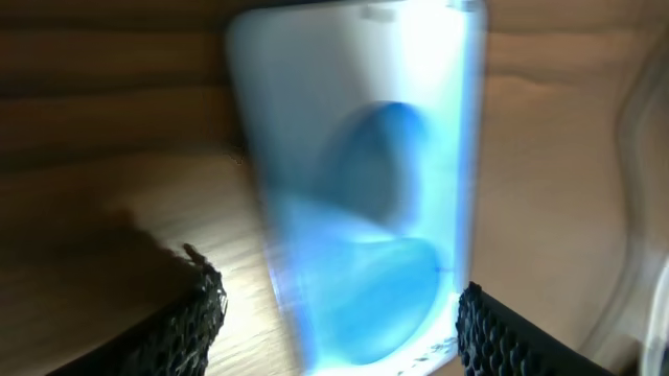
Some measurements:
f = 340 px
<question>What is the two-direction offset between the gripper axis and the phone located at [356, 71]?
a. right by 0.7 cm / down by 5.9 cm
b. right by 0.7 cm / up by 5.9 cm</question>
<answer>b</answer>
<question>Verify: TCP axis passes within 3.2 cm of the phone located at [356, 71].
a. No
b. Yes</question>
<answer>a</answer>
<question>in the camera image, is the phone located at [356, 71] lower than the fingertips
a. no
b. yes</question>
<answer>a</answer>
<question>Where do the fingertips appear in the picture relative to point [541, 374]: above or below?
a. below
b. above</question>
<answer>b</answer>
